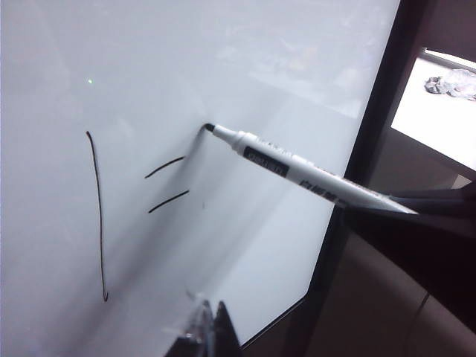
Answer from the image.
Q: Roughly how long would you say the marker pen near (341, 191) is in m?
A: 0.111
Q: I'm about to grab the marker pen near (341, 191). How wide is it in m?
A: 0.014
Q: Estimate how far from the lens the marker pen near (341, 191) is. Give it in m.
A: 0.181
